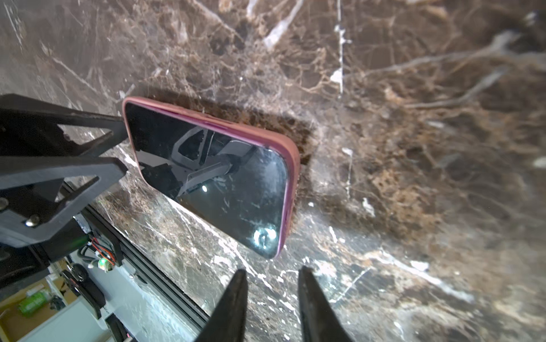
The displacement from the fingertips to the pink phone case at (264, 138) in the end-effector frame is 0.003 m to the left, 0.058 m up and 0.028 m forward.
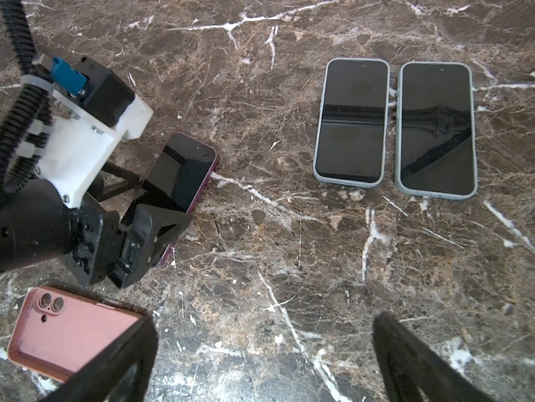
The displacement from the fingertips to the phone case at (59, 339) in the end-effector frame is 0.227 m to the left, 0.154 m down and 0.097 m forward.
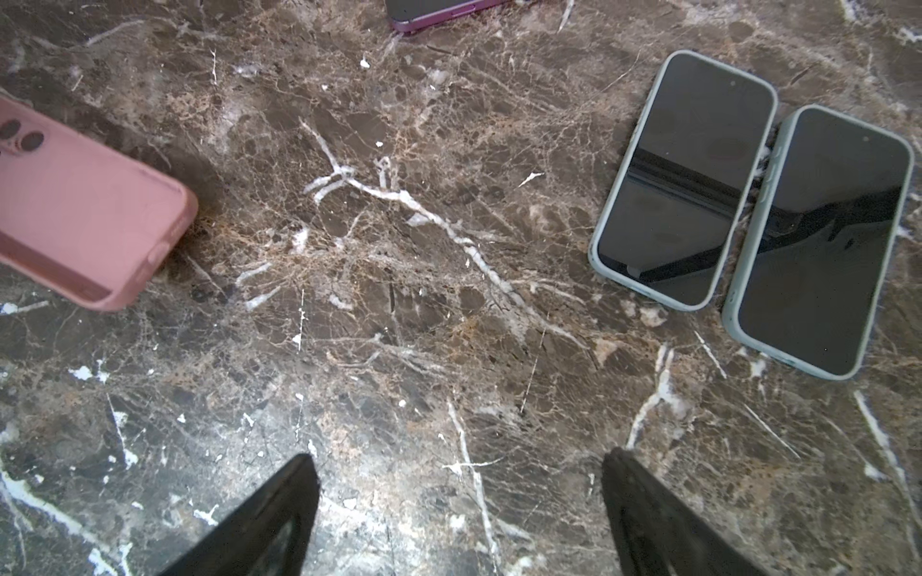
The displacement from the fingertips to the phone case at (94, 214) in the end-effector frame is 0.207 m to the left, 0.039 m up and 0.121 m forward.
